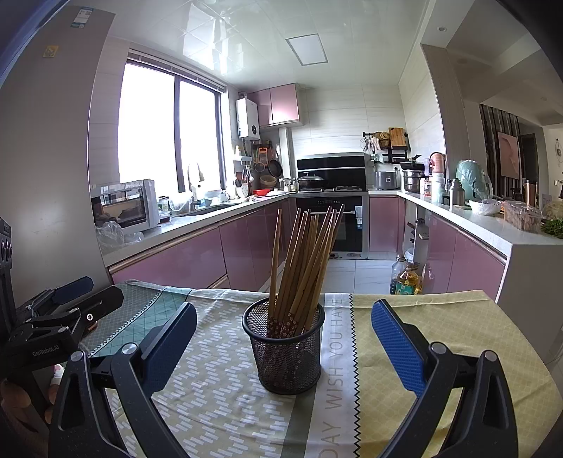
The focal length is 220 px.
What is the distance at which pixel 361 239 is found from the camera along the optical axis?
233.7 centimetres

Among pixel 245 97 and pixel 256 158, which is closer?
pixel 245 97

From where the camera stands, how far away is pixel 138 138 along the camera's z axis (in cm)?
121.6

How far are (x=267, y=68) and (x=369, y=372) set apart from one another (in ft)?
8.727

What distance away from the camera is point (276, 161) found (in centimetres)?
285.8

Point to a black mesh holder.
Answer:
(287, 349)

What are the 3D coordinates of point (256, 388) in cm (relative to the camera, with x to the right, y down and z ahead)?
(-3.3, 17.9, 22.5)

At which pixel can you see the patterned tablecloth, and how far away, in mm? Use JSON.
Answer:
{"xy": [225, 395], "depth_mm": 212}

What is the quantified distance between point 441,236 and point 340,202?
143.8 cm

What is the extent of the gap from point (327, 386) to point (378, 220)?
2.263 m

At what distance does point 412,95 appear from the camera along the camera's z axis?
64.76 inches

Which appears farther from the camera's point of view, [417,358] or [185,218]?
[185,218]

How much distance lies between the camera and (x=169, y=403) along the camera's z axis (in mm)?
188

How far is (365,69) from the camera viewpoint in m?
1.767

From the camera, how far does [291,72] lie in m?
1.942

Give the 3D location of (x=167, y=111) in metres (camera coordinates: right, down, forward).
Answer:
(-1.027, -1.171, 1.451)

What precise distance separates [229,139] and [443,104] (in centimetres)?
223.8

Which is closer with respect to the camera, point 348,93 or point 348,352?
point 348,352

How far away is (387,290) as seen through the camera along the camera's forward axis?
1695mm
